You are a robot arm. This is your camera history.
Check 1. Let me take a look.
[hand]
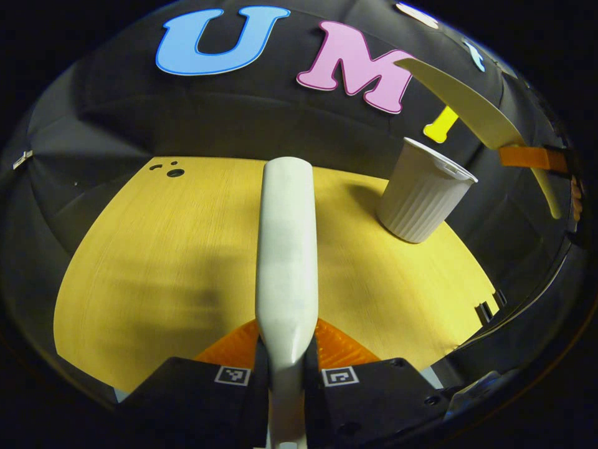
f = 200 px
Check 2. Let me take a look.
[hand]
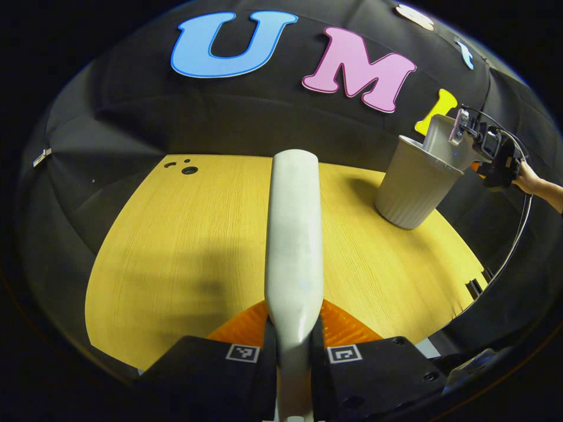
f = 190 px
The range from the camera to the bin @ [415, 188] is forty-one centimetres.
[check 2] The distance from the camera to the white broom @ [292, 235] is twelve centimetres.
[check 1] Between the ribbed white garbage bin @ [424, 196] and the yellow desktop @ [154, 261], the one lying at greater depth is the ribbed white garbage bin.
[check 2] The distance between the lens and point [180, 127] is fifty-four centimetres.
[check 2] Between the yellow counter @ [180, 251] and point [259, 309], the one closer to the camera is point [259, 309].
